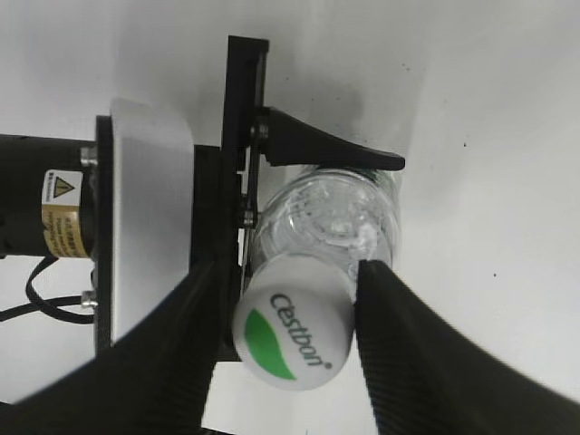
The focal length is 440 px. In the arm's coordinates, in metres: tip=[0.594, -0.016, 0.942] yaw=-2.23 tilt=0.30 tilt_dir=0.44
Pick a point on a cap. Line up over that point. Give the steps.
Cap: at (292, 338)
Spot straight below the gripper: (288, 293)
Error right in the picture ≈ 0.004 m
Error up in the picture ≈ -0.004 m
Picture right, in the arm's axes = (cos(yaw), sin(yaw)) = (cos(-2.23), sin(-2.23)) = (-0.612, -0.790)
Picture up, in the arm's axes = (-sin(yaw), cos(yaw)) = (0.790, -0.612)
Move = error right * picture right + error up * picture up = 0.004 * (-0.612, -0.790) + (-0.004) * (0.790, -0.612) = (-0.006, -0.001) m
Goal = tip + move = (0.594, -0.016) + (-0.006, -0.001) = (0.588, -0.017) m
Length of the move = sqrt((-0.006)^2 + (-0.001)^2) = 0.006 m
Lined up already (within 0.02 m)? 0.006 < 0.02, so yes
